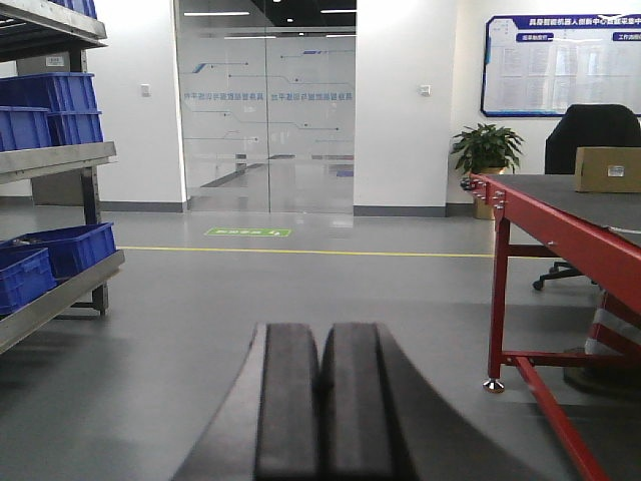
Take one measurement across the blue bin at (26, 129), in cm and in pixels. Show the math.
Actual size ≈ 14.6 cm
Opposite edges: (26, 107), (26, 148)
Apparent size = 148 - 107 = 41 px
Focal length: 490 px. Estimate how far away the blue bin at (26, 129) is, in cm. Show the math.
Distance from the camera = focal length × actual size / apparent size = 490 × 14.6 / 41 = 174.5 cm
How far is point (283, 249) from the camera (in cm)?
381.7
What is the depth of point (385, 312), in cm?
258.4
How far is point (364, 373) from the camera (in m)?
0.091
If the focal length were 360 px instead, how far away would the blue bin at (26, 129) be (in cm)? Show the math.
Distance from the camera = focal length × actual size / apparent size = 360 × 14.6 / 41 = 128.2 cm
